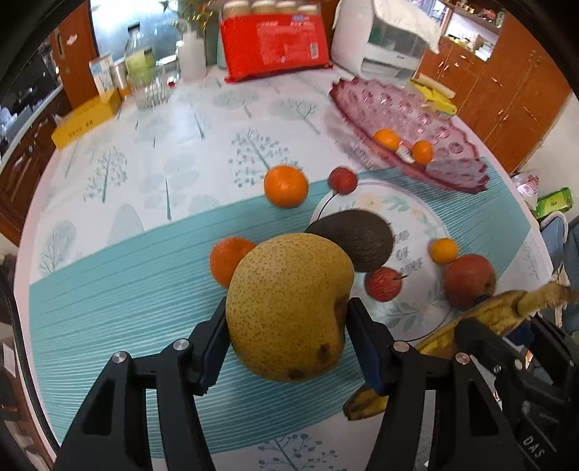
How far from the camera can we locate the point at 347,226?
0.174 meters

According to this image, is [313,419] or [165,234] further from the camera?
[165,234]

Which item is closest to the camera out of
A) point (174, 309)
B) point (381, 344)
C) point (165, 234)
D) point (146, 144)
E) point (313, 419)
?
point (381, 344)

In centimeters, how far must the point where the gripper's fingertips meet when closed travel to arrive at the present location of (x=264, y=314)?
5.2

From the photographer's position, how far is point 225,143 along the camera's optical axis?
0.275 m

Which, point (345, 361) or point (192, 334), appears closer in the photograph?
point (192, 334)

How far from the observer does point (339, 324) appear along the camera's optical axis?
0.304 ft

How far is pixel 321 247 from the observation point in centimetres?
9.8

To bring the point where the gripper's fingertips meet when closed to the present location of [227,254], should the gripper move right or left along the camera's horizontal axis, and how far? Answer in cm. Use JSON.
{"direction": "left", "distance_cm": 4.6}

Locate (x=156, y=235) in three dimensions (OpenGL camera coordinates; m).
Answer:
(-0.139, 0.011, -0.205)

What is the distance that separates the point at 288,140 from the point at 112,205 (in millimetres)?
255

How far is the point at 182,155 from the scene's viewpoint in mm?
259

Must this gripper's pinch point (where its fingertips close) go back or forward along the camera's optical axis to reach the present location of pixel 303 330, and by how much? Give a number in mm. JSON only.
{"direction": "back", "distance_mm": 51}

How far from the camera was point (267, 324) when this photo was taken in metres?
0.079

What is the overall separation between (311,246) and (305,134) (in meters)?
0.260

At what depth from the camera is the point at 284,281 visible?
0.274 ft

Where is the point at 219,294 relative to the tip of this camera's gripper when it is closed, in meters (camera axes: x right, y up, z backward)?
(-0.060, -0.008, -0.056)

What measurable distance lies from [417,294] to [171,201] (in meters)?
0.289

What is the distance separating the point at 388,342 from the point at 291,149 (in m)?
0.265

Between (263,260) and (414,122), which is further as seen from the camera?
(414,122)

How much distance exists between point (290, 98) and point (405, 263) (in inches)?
13.59

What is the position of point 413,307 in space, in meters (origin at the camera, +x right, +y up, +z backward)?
(0.129, -0.063, -0.197)

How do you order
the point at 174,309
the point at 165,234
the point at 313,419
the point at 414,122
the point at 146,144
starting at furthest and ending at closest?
the point at 414,122 → the point at 146,144 → the point at 165,234 → the point at 174,309 → the point at 313,419

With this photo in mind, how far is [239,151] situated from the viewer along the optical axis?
26.8cm

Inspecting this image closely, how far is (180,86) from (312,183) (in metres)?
0.410

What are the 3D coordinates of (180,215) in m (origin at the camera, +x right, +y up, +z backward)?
(-0.115, 0.032, -0.218)

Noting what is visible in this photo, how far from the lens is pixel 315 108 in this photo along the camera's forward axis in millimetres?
339
